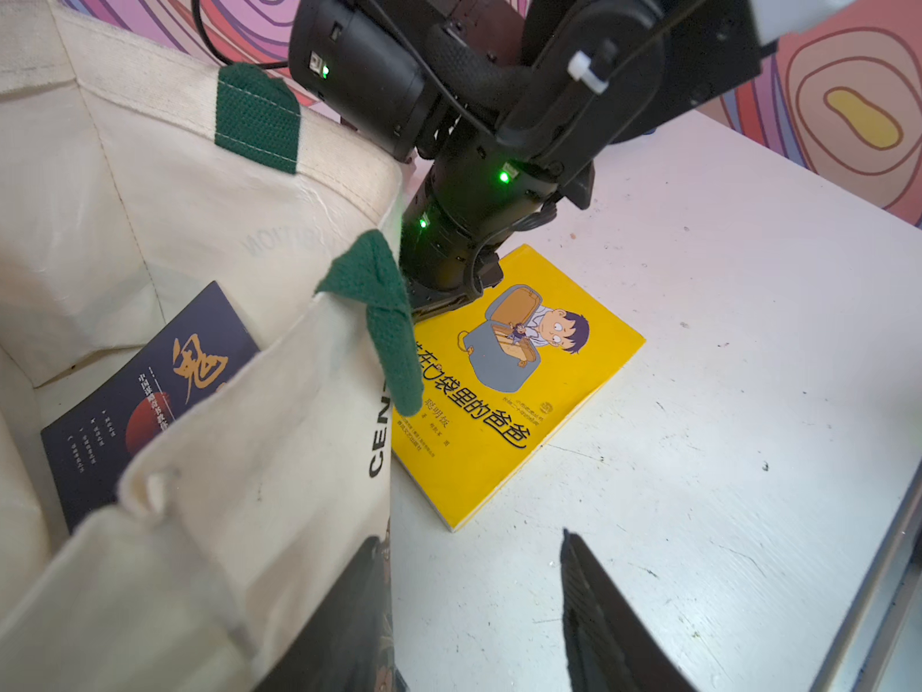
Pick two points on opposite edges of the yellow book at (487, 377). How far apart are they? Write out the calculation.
Physical span ≈ 21.5 cm
Opposite edges: (402, 462), (579, 286)
Span in the image = √((579 − 402)² + (462 − 286)²) = 250 px
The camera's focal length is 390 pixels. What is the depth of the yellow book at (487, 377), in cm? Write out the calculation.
Depth = focal length × physical span ÷ span in the image = 390 × 21.5 ÷ 250 = 33.5 cm
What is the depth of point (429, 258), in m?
0.23
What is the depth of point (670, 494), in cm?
27.5
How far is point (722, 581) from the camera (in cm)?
24.9
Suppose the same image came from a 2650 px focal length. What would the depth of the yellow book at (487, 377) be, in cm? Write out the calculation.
Depth = focal length × physical span ÷ span in the image = 2650 × 21.5 ÷ 250 = 227.9 cm
